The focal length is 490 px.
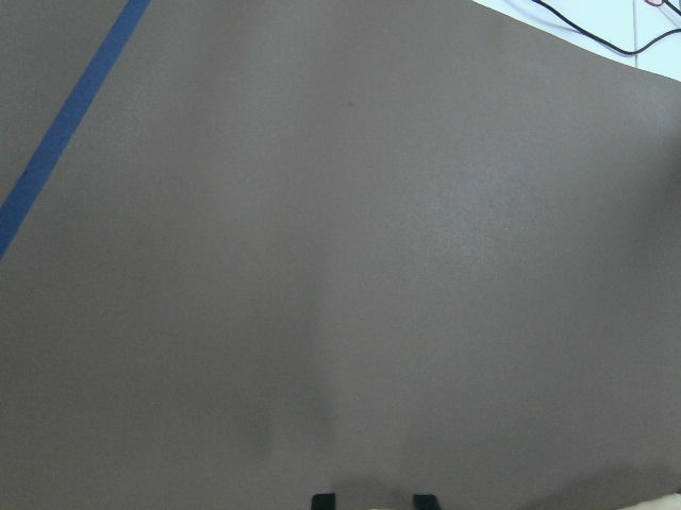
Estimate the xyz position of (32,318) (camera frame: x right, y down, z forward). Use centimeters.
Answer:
(-11.8, 2.3, 18.9)

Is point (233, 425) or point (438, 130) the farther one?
point (438, 130)

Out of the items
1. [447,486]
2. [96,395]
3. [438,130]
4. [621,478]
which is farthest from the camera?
[438,130]

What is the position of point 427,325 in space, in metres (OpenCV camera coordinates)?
(0.040, 0.032, 0.231)

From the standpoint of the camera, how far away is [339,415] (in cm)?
20.6

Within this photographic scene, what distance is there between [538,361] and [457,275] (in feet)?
0.186

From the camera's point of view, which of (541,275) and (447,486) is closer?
(447,486)

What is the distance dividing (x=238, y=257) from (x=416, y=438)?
0.360 ft

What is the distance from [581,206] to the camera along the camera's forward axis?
28.3 centimetres

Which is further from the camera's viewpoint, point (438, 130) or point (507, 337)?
point (438, 130)

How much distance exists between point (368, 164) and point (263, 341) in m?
0.107

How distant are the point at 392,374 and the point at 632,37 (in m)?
0.524

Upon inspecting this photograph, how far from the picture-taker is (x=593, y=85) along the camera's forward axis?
0.324 metres

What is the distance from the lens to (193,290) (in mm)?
209

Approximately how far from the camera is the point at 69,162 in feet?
0.705

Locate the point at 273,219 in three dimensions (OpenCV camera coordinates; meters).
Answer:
(-0.031, -0.018, 0.231)

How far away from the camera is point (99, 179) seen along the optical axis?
21.6cm

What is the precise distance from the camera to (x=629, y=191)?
0.976ft

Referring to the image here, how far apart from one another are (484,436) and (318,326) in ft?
0.289

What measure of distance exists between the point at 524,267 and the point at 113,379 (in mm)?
199

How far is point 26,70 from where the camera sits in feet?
0.738

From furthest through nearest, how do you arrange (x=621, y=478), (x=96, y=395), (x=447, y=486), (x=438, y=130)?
(x=438, y=130), (x=621, y=478), (x=447, y=486), (x=96, y=395)

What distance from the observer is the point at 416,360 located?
0.224 metres
